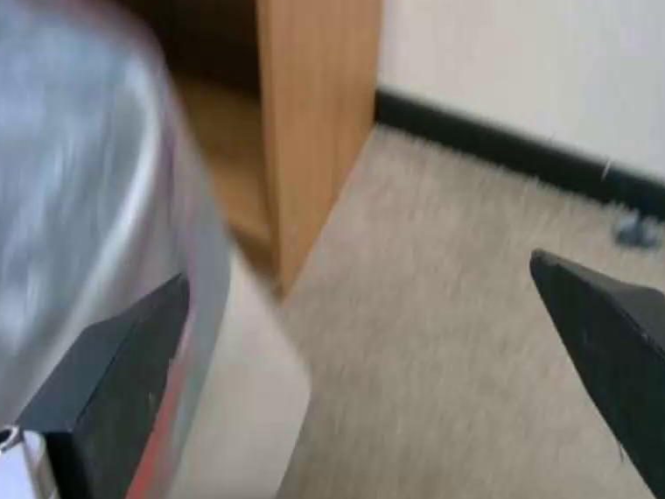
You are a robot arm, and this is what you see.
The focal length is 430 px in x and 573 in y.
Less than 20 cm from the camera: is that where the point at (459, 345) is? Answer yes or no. no
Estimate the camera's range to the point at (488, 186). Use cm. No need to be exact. roughly 66 cm
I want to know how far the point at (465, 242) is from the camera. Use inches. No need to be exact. roughly 23 in
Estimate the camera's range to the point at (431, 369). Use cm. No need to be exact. roughly 49 cm
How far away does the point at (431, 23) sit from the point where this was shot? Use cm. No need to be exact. roughly 62 cm
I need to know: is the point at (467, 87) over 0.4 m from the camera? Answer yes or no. yes
